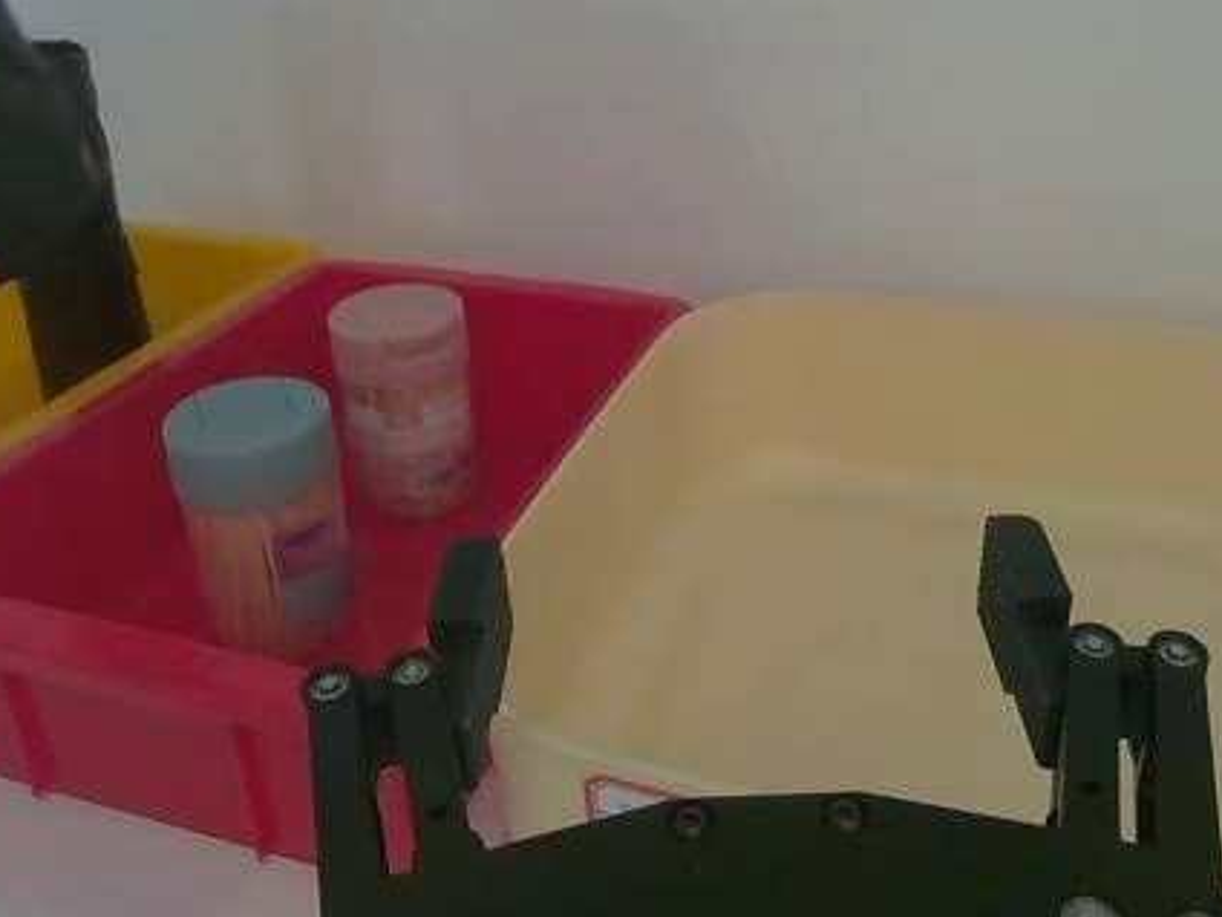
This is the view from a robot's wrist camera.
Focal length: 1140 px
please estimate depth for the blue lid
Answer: That's 0.33 meters.
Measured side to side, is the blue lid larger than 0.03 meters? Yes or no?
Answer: yes
